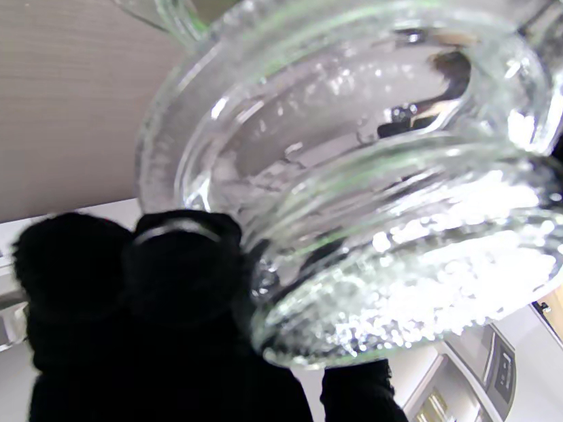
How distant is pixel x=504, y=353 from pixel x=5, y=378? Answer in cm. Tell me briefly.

Straight-line distance, pixel x=5, y=378 to pixel x=504, y=353: 102.6 cm.

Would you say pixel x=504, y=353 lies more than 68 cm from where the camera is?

Yes.

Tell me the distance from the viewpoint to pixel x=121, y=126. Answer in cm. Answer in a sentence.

In this image, the depth of pixel x=121, y=126 is roughly 37.7 cm.

